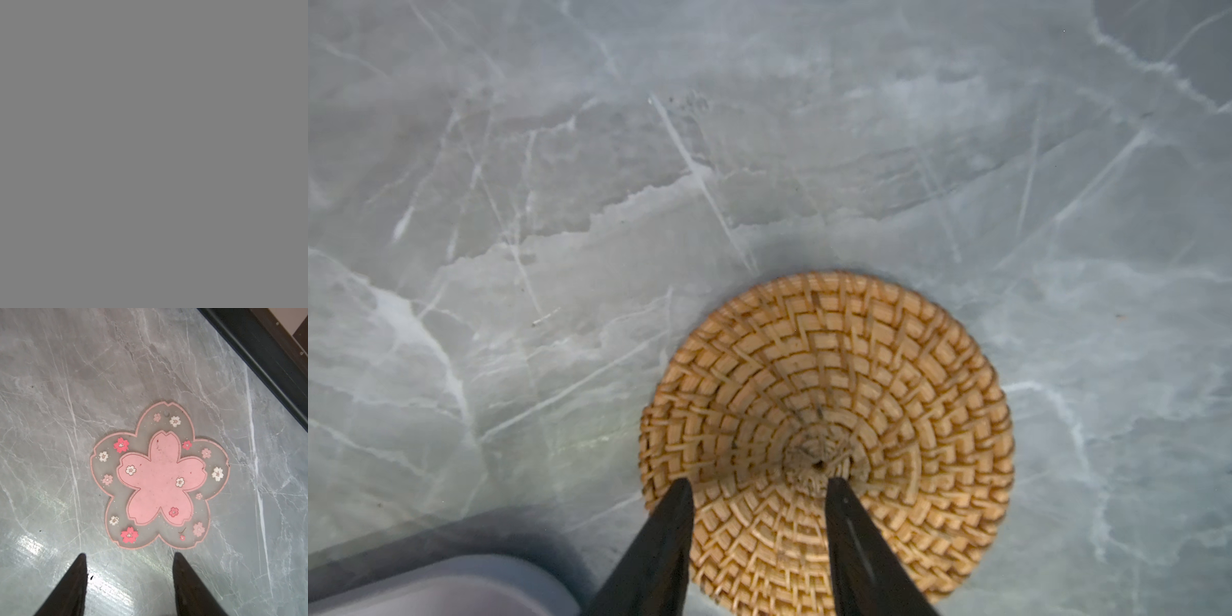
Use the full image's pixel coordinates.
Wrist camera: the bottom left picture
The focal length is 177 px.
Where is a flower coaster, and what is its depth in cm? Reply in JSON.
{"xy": [160, 477], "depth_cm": 19.4}
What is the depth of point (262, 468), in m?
0.211
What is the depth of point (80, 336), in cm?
17.7
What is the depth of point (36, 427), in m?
0.176
